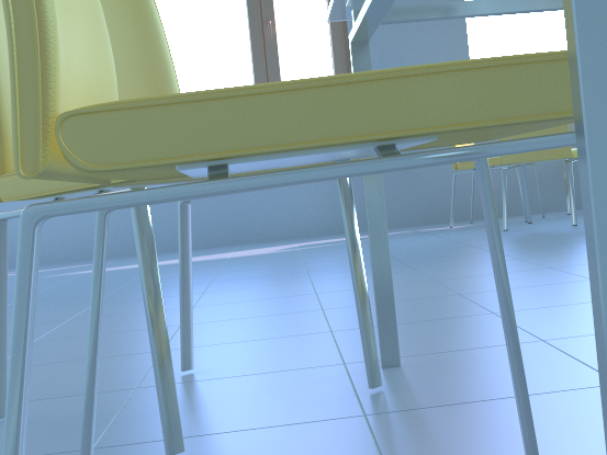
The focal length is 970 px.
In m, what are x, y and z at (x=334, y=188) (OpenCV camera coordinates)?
(0.20, -0.25, 6.14)

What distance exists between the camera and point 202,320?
250 cm

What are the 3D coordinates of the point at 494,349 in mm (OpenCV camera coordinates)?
(330, 210, 1669)

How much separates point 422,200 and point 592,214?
18.9 ft

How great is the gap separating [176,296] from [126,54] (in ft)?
5.39

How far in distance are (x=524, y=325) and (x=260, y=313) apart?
33.2 inches

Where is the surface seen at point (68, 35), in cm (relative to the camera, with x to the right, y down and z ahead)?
(-18, -15, 76)

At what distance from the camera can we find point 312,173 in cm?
61

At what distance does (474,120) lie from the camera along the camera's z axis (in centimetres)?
61

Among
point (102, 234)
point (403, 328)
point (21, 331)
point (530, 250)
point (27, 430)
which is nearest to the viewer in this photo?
point (21, 331)

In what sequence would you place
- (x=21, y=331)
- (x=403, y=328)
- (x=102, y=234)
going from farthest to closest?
1. (x=403, y=328)
2. (x=102, y=234)
3. (x=21, y=331)

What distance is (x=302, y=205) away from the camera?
6.14 m

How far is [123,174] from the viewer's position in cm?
72

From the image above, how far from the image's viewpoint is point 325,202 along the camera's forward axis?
6141 millimetres

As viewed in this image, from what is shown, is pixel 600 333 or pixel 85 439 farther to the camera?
pixel 85 439

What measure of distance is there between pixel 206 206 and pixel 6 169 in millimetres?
4651

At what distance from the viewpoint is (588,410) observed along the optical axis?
119 centimetres

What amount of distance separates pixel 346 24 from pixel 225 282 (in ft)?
10.1

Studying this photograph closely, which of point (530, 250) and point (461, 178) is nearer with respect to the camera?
point (530, 250)

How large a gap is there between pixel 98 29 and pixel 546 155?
405cm

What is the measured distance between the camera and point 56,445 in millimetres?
1334

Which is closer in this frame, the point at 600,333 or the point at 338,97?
the point at 600,333

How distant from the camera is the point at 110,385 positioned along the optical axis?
1735 millimetres
